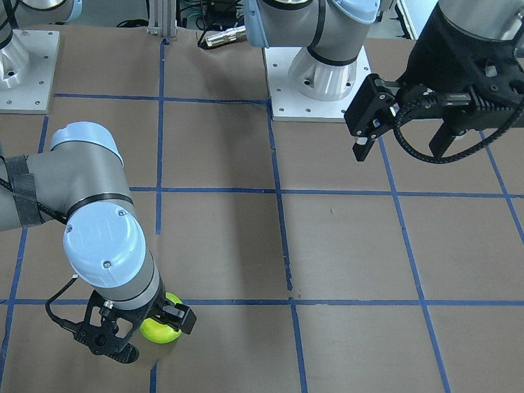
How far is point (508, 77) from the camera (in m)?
0.374
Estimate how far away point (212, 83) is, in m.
1.121
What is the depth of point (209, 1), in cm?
224.2
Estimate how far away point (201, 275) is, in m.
0.882
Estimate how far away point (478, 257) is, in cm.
93.4
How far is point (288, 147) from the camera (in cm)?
103.9
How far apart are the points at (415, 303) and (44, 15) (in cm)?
88.9
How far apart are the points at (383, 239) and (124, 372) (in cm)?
54.7
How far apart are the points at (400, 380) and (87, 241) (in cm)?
60.4
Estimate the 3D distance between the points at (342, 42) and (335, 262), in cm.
44.6
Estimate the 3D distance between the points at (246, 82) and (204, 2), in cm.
132.6
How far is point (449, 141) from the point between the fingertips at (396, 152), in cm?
5.4
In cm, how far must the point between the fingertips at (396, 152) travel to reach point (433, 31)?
15.9
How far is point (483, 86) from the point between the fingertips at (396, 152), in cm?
17.6
